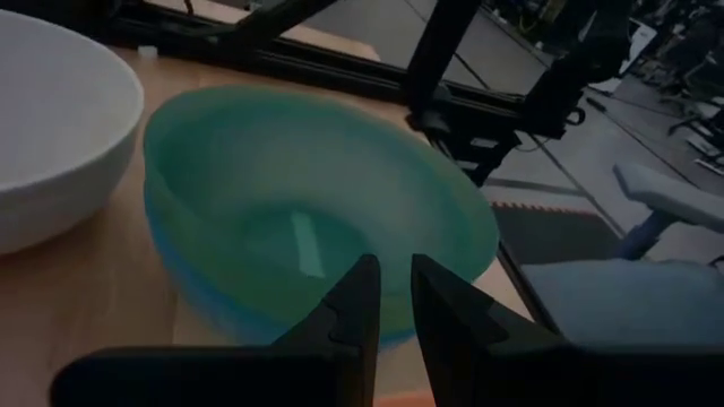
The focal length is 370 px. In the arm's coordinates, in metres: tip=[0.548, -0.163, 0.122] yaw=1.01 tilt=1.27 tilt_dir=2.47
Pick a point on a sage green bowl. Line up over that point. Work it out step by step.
Sage green bowl: at (306, 193)
Where the gripper would land: below the picture
Offset right in the picture ≈ -0.026 m
Offset up in the picture ≈ 0.128 m
Picture right, in the arm's axes = (cos(yaw), sin(yaw)) = (cos(1.01), sin(1.01)) = (0.532, 0.847)
Picture up, in the arm's axes = (-sin(yaw), cos(yaw)) = (-0.847, 0.532)
Move = offset right × picture right + offset up × picture up = -0.026 × (0.532, 0.847) + 0.128 × (-0.847, 0.532) = (-0.122, 0.046) m
Target = tip + move = (0.548, -0.163) + (-0.122, 0.046) = (0.426, -0.117) m
Distance to move = √((-0.122)² + 0.046²) = 0.130 m
Lined up to begin with (within 0.02 m)? 0.130 ≥ 0.02, so no
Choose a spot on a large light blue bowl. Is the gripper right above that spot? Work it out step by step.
Large light blue bowl: at (204, 282)
Where the gripper would land: below the picture
Offset right in the picture ≈ -0.057 m
Offset up in the picture ≈ 0.012 m
Picture right, in the arm's axes = (cos(yaw), sin(yaw)) = (cos(1.01), sin(1.01)) = (0.532, 0.847)
Picture up, in the arm's axes = (-sin(yaw), cos(yaw)) = (-0.847, 0.532)
Move = offset right × picture right + offset up × picture up = -0.057 × (0.532, 0.847) + 0.012 × (-0.847, 0.532) = (-0.040, -0.042) m
Target = tip + move = (0.548, -0.163) + (-0.040, -0.042) = (0.508, -0.205) m
Distance to move = √((-0.040)² + (-0.042)²) = 0.058 m
Lined up (within 0.02 m)? 0.058 ≥ 0.02, so no
